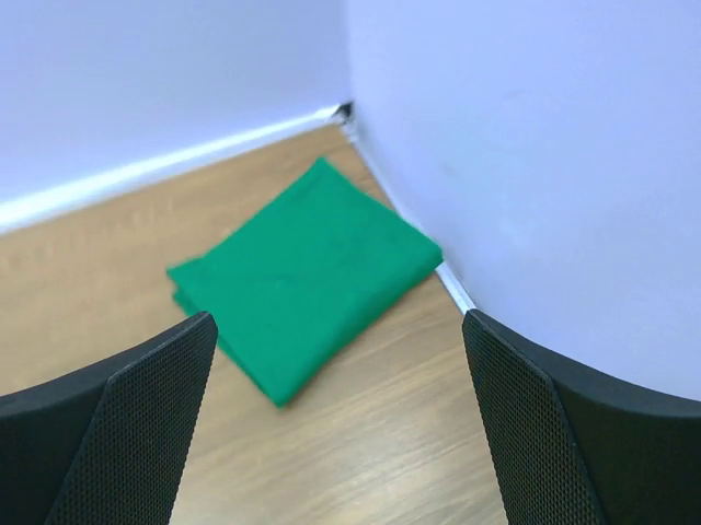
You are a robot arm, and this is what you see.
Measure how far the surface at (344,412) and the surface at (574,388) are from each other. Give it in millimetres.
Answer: 355 mm
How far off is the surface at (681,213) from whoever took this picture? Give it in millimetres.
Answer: 241 mm
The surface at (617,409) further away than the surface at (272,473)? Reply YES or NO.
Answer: NO
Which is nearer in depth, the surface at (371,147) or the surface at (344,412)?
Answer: the surface at (344,412)
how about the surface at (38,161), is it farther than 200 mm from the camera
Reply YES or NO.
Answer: YES
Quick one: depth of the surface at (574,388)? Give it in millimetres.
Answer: 81 mm
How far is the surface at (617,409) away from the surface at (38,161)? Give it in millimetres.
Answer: 679 mm
